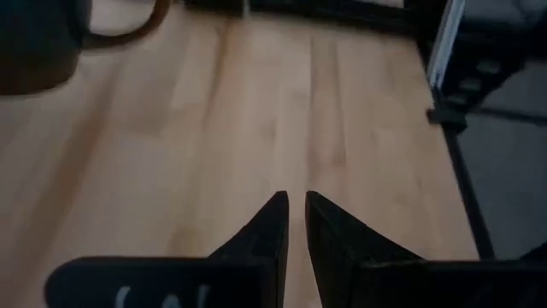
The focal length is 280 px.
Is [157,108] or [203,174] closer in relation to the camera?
[203,174]

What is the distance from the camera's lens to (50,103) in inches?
13.18

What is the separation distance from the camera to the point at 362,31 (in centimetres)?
49.3

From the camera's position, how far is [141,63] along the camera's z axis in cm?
38.6

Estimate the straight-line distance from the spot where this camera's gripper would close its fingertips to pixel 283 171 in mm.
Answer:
222

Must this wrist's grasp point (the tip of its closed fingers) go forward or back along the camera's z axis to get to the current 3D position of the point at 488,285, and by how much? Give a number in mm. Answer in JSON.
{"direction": "back", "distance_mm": 74}

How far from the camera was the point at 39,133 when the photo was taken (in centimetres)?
31.4

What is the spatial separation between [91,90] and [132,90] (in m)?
0.050

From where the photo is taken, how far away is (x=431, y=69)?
0.451 meters

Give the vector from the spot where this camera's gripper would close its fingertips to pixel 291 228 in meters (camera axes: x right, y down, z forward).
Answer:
(0.007, 0.058, 0.190)

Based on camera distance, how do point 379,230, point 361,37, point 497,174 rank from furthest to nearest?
point 497,174 → point 361,37 → point 379,230

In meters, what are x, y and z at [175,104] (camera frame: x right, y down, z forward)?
(-0.130, -0.068, 0.359)

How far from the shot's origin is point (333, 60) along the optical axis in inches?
17.44

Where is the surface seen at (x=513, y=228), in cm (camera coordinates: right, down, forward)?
(109.9, 32.8, 126.4)

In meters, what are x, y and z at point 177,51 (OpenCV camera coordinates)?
(-0.145, -0.155, 0.406)

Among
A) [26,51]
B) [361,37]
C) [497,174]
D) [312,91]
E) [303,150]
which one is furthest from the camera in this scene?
[497,174]

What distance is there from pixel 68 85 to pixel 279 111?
0.273 meters

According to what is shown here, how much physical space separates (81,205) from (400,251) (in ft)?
1.040

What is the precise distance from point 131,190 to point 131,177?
1.5 cm

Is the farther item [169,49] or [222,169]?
[169,49]

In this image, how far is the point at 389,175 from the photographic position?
1.144ft

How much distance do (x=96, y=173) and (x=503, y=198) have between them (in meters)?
1.694

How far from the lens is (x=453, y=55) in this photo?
50.7 cm

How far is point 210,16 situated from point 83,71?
8.28 inches

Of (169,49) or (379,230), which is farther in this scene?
(169,49)

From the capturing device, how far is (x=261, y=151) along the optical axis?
341 millimetres

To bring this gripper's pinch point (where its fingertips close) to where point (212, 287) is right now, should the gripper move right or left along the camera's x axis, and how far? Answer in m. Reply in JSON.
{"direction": "left", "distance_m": 0.018}
